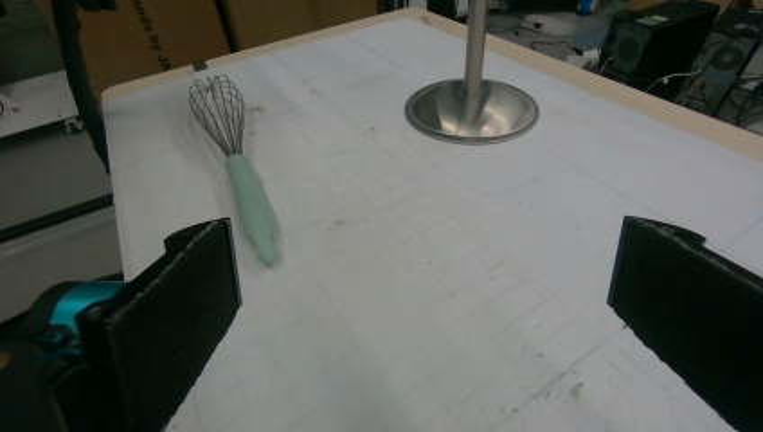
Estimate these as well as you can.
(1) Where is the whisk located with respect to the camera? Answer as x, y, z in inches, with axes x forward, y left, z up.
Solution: 19.7, 8.4, 5.8
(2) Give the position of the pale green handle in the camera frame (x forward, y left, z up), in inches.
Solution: 12.3, 3.9, 0.1
